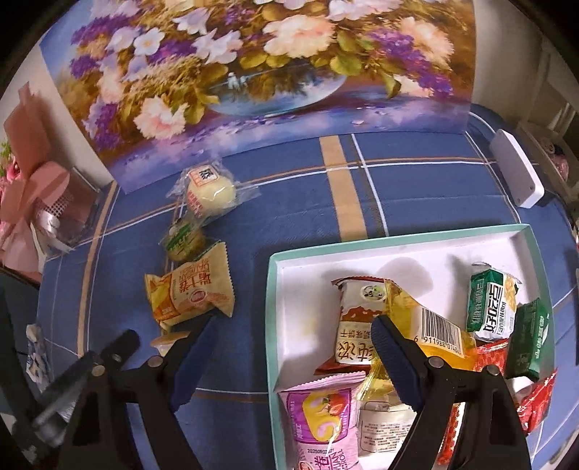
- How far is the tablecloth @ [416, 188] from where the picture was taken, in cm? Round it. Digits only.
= 22
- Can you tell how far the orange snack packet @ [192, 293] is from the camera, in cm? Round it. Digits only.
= 18
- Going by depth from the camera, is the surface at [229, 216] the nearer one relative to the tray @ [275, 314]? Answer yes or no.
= No.
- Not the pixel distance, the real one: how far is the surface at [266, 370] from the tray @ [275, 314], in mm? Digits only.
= 54
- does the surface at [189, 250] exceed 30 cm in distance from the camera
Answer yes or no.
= No.
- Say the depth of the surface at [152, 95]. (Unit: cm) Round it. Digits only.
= 19
